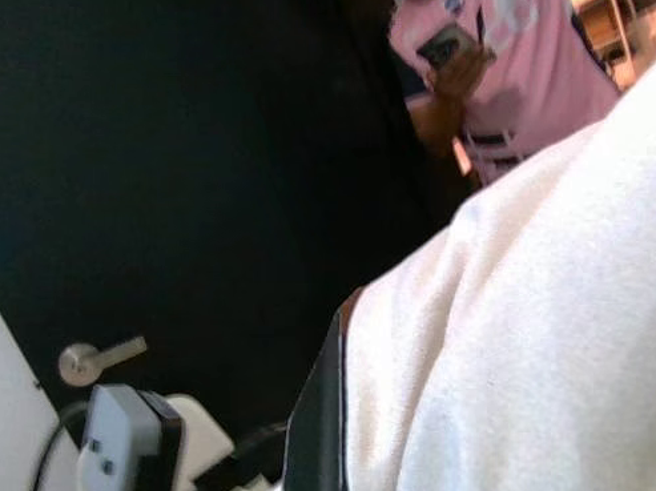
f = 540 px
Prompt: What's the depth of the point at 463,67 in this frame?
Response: Roughly 885 mm from the viewpoint.

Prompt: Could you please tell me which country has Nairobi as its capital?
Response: Kenya

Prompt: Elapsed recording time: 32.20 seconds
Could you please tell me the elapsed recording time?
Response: The elapsed recording time is 32.20 seconds.

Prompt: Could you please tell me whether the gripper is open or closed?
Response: I can't tell whether it is open or closed, because its jaws aren't clearly visible in this photo.

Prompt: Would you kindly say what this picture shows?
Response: The picture shows a tilted view of a large piece of white fabric in front of a dark, door-like surface with a metal handle, with a person in a pink top partly visible behind.

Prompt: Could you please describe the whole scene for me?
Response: The view is tilted, with pale fabric filling much of the right side and a very dark surface with a lever handle on the left. At the top, a person in a pink top is holding what looks like a phone. Some white and black equipment with a cable is near the lower left corner.

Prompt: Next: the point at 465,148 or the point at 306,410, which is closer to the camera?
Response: The closer one is the point at 306,410.

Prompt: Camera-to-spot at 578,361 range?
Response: 59 mm or so.

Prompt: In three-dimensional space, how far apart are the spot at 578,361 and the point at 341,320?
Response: Roughly 37 mm.

